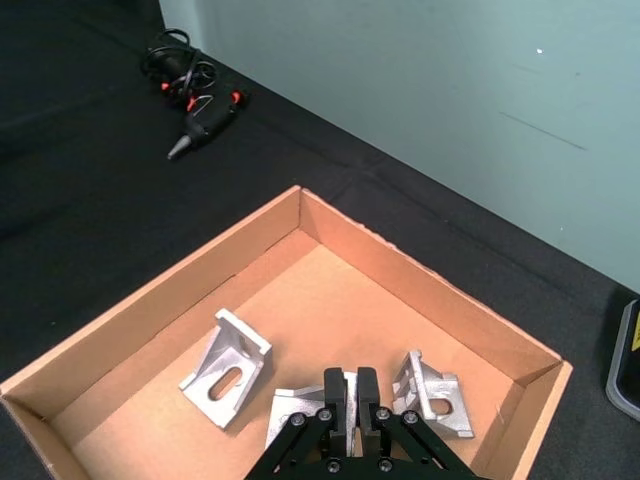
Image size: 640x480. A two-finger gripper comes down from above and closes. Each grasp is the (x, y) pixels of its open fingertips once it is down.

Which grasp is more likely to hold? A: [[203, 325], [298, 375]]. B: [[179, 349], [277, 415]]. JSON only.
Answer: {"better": "A", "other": "blocked"}

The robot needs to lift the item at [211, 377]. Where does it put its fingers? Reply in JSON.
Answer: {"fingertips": [[173, 413], [279, 327]]}

